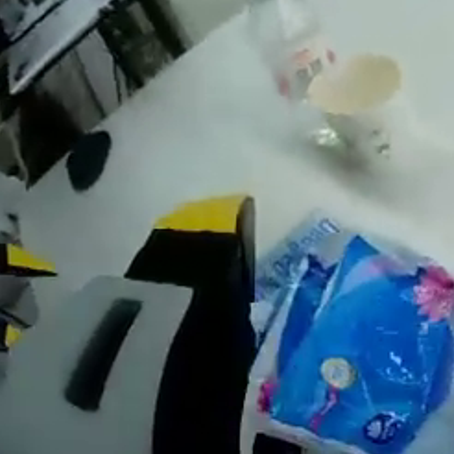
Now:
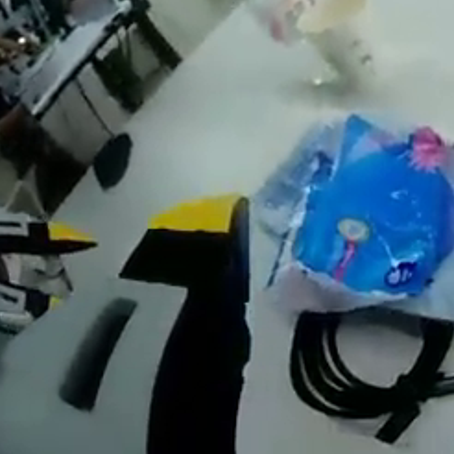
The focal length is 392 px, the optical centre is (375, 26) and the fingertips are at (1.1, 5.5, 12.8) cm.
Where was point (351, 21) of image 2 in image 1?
[376, 110]
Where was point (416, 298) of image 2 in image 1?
out of view
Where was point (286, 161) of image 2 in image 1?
[272, 250]
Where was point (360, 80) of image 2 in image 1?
[373, 163]
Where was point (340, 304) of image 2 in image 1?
[313, 444]
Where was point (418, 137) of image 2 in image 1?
[427, 273]
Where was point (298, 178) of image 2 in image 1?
[283, 272]
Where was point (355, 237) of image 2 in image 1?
[338, 382]
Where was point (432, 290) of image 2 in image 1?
[412, 451]
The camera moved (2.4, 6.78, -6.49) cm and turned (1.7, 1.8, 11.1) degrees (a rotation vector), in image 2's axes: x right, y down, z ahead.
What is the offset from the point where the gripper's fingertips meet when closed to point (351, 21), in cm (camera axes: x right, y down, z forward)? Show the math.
Match in image 1: (376, 110)
Lens distortion: small
Without the rotation = (376, 110) rotated by (-1.7, -1.8, -11.1) degrees = (381, 122)
Parallax in y = 122 - 21 = 101 px
Pixels from centre = 122 - 26 = 96 px
Depth = (focal length * move down - pixels from centre * move ahead) / parallax = (392 * 6.78 - 96 * (-6.49)) / 101 = (2657.76 - (-623.04)) / 101 = 3280.8 / 101 = 32.5 cm
Right of the camera = (x - centre x) * depth / focal length = (351 - 375) * 32.5 / 392 = -2.0 cm
Down from the camera = (y - centre y) * depth / focal length = (21 - 26) * 32.5 / 392 = -0.4 cm
From the fingertips = (right, down, depth) - fingertips = (-2.0, -0.4, 32.5) - (1.1, 5.5, 12.8) = (-3.1, -5.9, 19.7) cm
Is that point where the fingertips would close? no
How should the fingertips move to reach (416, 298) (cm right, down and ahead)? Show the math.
Match in image 1: out of view, so can't triangulate
Estimated depth ~ 16.0 cm
Right of the camera ~ 2.0 cm
Down from the camera ~ 13.5 cm
From the fingertips = (right, down, depth) - fingertips = (2.0, 13.5, 16.0) - (1.1, 5.5, 12.8) = (0.9, 8.0, 3.2) cm
Is that point where the fingertips would close? no
